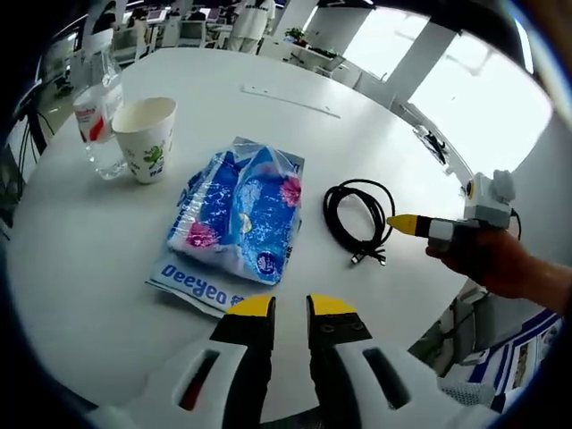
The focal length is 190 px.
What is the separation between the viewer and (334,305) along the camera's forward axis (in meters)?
0.088

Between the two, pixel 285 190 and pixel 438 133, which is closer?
pixel 285 190

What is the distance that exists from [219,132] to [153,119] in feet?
0.402

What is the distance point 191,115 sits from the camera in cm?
26.4

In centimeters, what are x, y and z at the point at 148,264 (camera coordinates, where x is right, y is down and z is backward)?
(-13.2, 4.8, -13.3)

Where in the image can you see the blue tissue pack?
(241, 212)

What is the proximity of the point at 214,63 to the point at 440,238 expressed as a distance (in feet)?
2.478

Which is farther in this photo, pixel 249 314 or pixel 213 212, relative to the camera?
pixel 213 212

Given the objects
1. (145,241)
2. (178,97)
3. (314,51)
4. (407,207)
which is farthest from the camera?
(314,51)

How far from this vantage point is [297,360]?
0.451ft

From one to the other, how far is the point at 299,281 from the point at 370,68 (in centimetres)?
402.2

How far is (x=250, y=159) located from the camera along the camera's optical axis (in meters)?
0.194

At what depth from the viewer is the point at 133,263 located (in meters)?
0.126

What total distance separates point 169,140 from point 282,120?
0.253m

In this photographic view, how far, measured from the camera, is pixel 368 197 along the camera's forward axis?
28.7 centimetres

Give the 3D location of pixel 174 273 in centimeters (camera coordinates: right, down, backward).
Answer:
(-9.2, 4.8, -12.3)

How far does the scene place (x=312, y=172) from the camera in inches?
11.49

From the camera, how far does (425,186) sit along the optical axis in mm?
518
